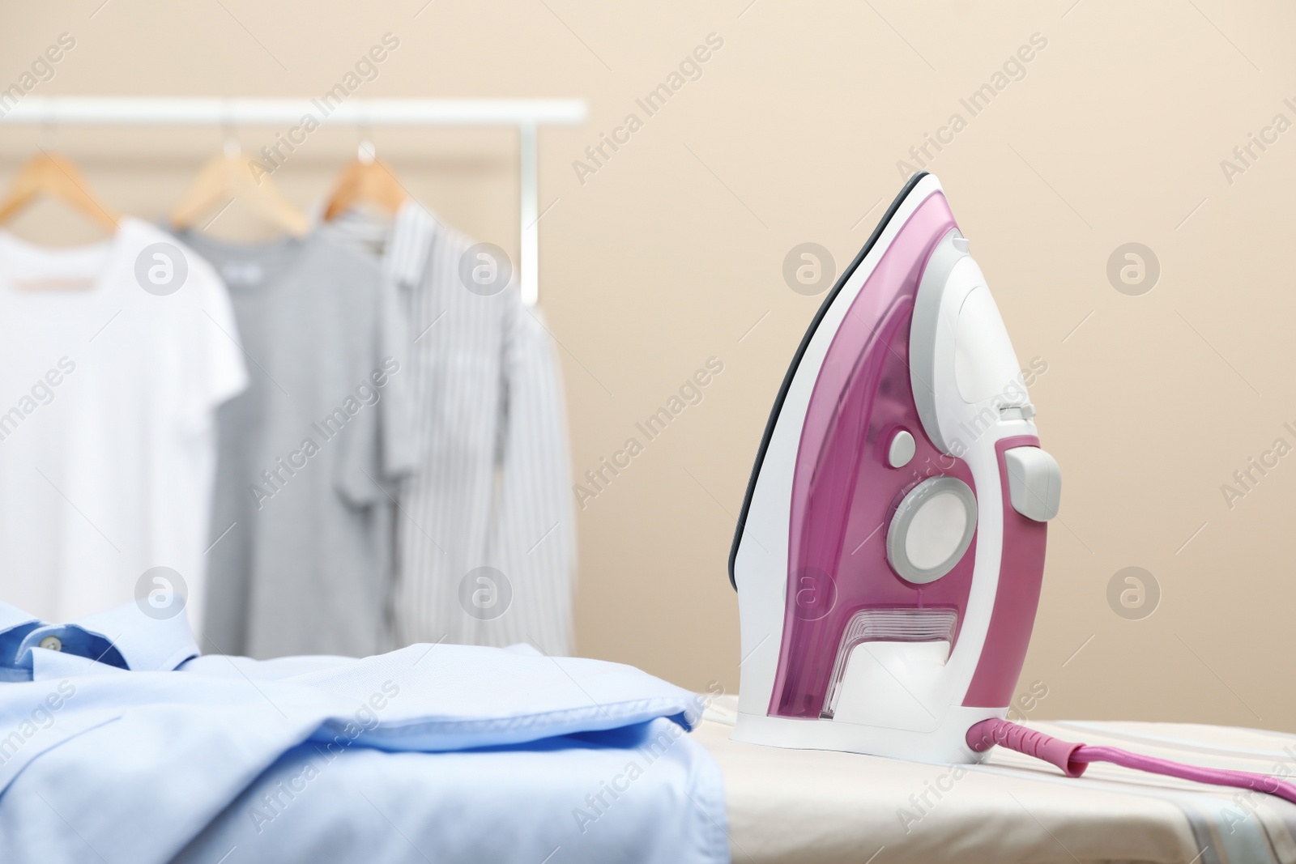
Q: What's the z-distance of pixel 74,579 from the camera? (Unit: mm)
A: roughly 1799 millimetres
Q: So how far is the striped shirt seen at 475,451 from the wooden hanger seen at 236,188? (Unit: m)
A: roughly 0.507 metres
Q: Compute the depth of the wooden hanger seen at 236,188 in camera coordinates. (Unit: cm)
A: roughly 195.6 centimetres
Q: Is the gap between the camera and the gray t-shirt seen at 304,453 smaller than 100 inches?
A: yes
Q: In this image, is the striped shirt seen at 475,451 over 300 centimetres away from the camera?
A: no
